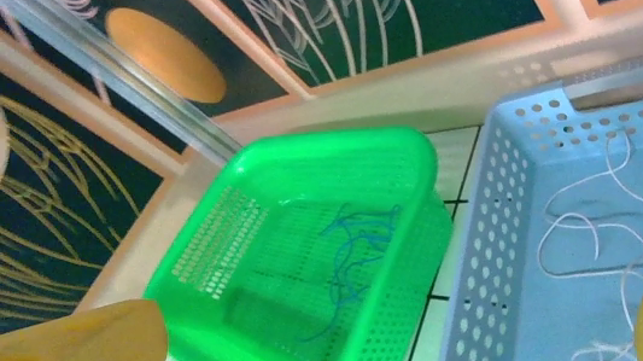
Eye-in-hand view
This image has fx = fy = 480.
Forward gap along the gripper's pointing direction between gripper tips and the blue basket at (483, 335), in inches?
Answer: roughly 6.6 inches
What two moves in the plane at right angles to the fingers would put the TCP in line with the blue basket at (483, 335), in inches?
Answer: right by 2.5 inches, down by 7.5 inches
